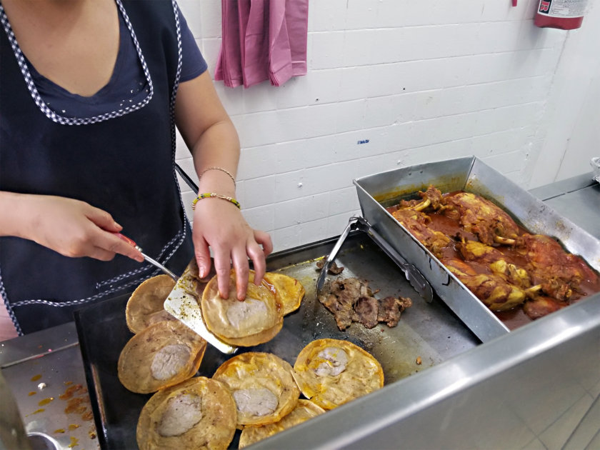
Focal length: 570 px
the grilled meat slice at pixel column 361, row 304 depth estimate:
83.1 cm
distance from camera to the spot at column 17, row 228:
66.8 cm
more distant: the chicken piece in sauce at pixel column 481, row 218 or the golden fried tortilla at pixel column 336, row 372:
The chicken piece in sauce
